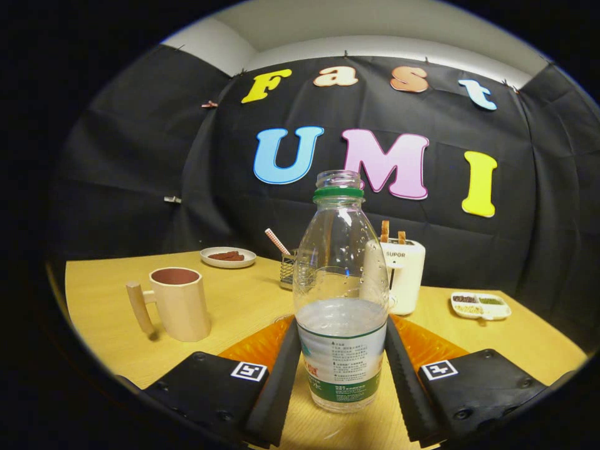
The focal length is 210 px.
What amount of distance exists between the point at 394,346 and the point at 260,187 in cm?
87.3

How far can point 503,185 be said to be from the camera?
1.609 feet

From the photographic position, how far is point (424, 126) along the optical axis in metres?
0.636

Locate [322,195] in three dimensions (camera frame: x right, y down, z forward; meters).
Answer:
(0.012, -0.019, 0.114)

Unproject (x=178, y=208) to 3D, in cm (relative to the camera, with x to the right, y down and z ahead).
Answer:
(-73.5, -11.7, 107.2)

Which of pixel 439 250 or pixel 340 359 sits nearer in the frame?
pixel 340 359

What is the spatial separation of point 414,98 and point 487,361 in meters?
1.057

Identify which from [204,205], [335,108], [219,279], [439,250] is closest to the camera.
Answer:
[219,279]

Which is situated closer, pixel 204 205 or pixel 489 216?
pixel 489 216

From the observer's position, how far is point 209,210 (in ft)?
3.346

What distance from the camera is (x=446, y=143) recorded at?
59.7 cm

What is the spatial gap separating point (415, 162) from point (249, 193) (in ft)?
2.317

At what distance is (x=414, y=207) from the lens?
630 millimetres

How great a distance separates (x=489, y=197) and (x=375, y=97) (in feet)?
2.318

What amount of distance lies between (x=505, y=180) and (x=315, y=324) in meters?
0.914

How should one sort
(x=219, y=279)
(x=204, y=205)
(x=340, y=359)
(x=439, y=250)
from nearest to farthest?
(x=340, y=359)
(x=219, y=279)
(x=439, y=250)
(x=204, y=205)

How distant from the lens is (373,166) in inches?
27.36

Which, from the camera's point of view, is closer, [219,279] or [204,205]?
[219,279]

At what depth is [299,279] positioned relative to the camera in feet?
0.368

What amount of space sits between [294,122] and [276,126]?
99mm

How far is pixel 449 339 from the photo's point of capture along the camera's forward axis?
0.714 ft

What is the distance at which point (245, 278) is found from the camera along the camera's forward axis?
1.751 feet

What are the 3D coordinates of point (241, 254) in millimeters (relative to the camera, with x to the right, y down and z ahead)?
(-224, 124, 750)
